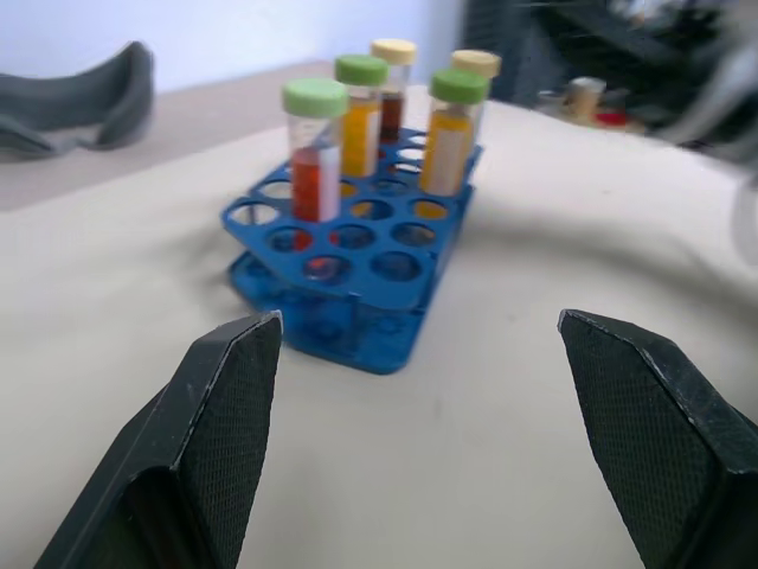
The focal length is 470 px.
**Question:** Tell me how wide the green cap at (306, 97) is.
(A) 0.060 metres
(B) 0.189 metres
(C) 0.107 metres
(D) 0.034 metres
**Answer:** D

